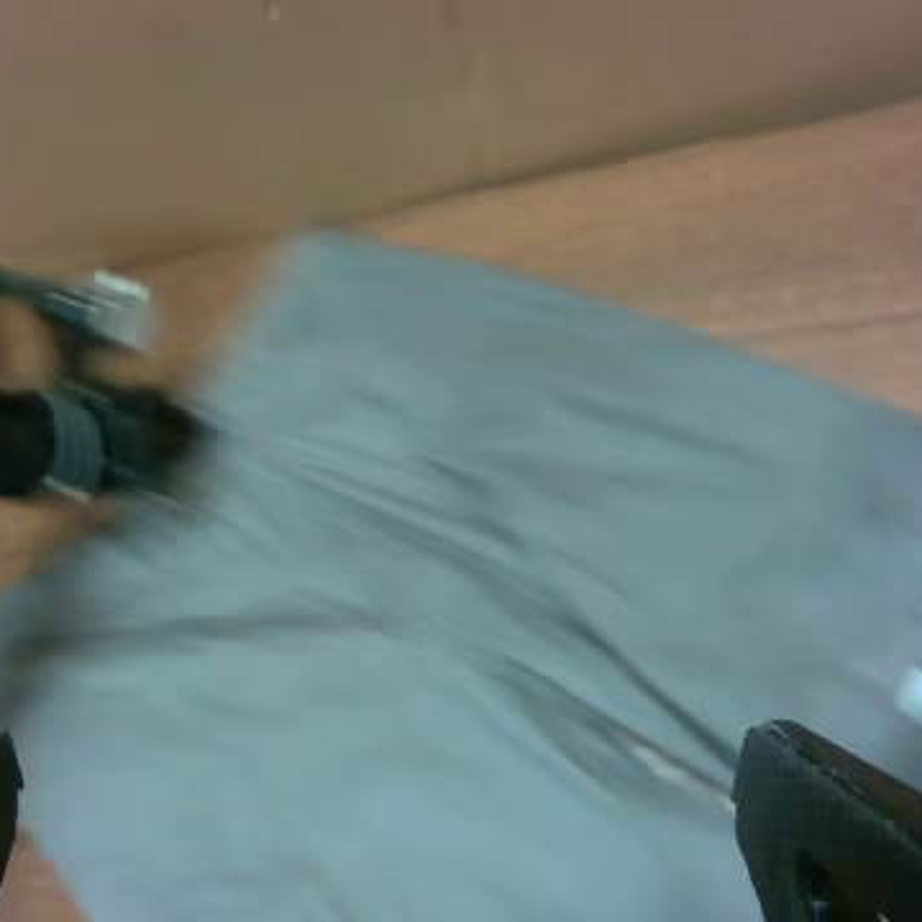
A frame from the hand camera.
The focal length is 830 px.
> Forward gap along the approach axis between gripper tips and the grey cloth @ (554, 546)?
Approx. 36.7 centimeters
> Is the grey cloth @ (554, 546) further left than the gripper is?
No
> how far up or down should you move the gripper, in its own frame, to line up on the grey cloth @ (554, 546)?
18.8 centimeters down
